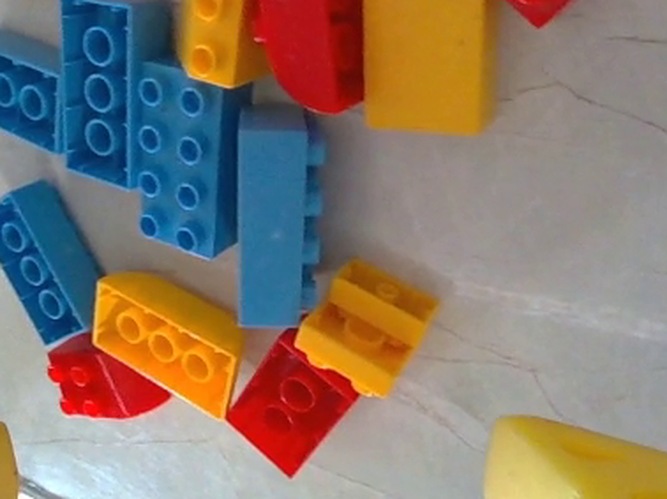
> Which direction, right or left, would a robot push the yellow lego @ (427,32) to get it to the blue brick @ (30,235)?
Left.
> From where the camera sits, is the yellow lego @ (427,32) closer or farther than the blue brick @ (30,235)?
Closer.
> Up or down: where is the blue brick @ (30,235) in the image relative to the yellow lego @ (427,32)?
Down.
